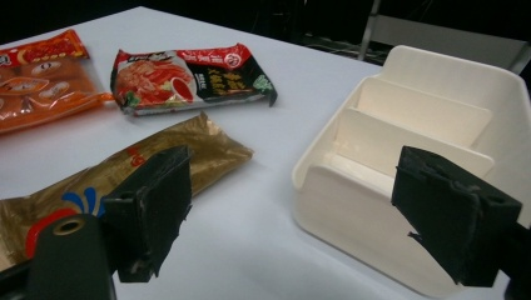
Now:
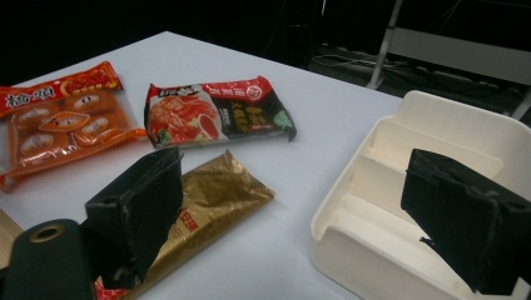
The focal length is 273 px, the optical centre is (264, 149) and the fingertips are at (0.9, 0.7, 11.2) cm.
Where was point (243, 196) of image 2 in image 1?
[219, 155]
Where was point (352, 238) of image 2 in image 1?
[337, 173]
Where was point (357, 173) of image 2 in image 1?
[342, 128]
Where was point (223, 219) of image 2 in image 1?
[196, 177]
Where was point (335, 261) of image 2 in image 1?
[319, 212]
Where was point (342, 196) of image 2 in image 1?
[326, 154]
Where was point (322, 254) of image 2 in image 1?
[305, 205]
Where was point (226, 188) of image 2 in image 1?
[199, 147]
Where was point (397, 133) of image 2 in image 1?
[383, 89]
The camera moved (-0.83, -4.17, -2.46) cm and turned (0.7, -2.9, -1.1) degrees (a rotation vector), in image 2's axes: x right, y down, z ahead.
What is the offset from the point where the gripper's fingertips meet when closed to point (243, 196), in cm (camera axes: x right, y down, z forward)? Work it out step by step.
In image 1: (219, 155)
Lens distortion: small
With the camera's turn undone = (219, 155) rotated by (-0.7, 2.9, 1.1) degrees = (233, 158)
Parallax in y = 158 - 196 = -38 px
Pixels from centre = 158 - 149 = 9 px
Depth = (focal length × move down - pixels from centre × move ahead) / parallax = (273 × (-4.17) - 9 × (-2.46)) / (-38) = (-1138.41 - (-22.14)) / (-38) = -1116.27 / (-38) = 29.4 cm
Right of the camera = (x - centre x) × depth / focal length = (243 - 264) × 29.4 / 273 = -2.3 cm
Down from the camera = (y - centre y) × depth / focal length = (196 - 149) × 29.4 / 273 = 5.1 cm
Offset = (right, down, depth) - fingertips = (-2.3, 5.1, 29.4) - (0.9, 0.7, 11.2) = (-3.2, 4.4, 18.2) cm
Would the fingertips close on that exact spot? no
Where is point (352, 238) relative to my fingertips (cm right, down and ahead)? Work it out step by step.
In image 1: (337, 173)
Lens distortion: small
With the camera's turn undone = (337, 173) rotated by (-0.7, 2.9, 1.1) degrees = (352, 178)
Parallax in y = 178 - 238 = -60 px
Pixels from centre = 178 - 149 = 29 px
Depth = (focal length × move down - pixels from centre × move ahead) / parallax = (273 × (-4.17) - 29 × (-2.46)) / (-60) = (-1138.41 - (-71.34)) / (-60) = -1067.07 / (-60) = 17.8 cm
Right of the camera = (x - centre x) × depth / focal length = (352 - 264) × 17.8 / 273 = 5.7 cm
Down from the camera = (y - centre y) × depth / focal length = (238 - 149) × 17.8 / 273 = 5.8 cm
Offset = (right, down, depth) - fingertips = (5.7, 5.8, 17.8) - (0.9, 0.7, 11.2) = (4.8, 5.1, 6.6) cm
Would the fingertips close on that exact spot? no
